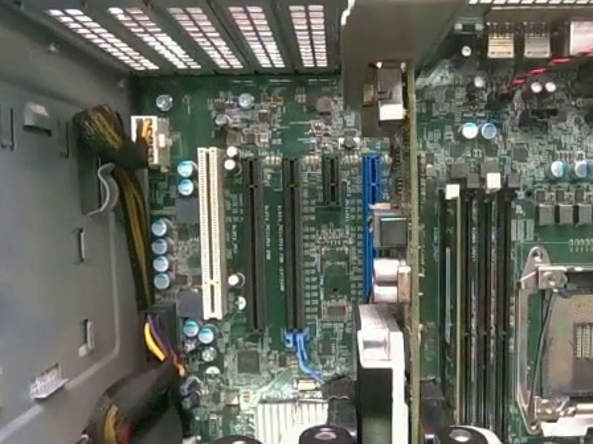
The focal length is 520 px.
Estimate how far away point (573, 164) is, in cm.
26.8
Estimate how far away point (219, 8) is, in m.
0.17
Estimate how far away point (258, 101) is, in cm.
26.9
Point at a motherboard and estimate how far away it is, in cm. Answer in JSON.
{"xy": [571, 180], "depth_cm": 27.4}
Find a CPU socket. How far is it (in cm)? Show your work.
Position in the image: (585, 364)
Edges: (586, 266), (586, 434)
Span in pixels = 434 − 266 = 168 px
Physical span ≈ 8.9 cm
Distance = focal length × physical span / span in pixels = 520 × 8.9 / 168 = 27.5 cm
